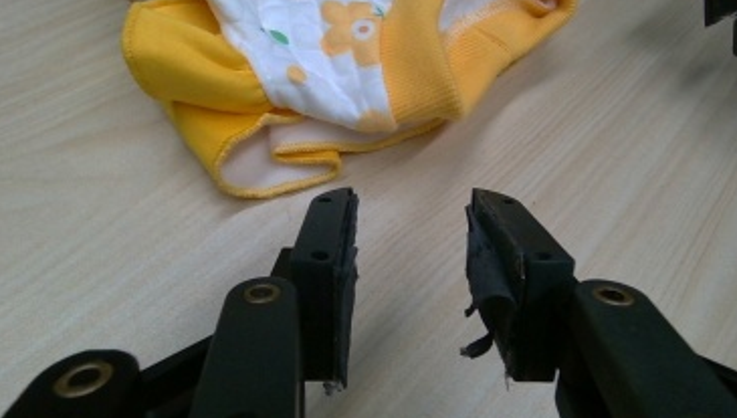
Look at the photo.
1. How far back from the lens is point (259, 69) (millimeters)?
Estimated at 140 mm.
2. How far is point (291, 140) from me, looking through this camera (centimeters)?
15.2 cm or so.
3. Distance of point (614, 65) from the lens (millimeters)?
About 220 mm from the camera.
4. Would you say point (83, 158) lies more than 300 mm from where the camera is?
no
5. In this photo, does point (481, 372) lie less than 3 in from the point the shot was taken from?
no
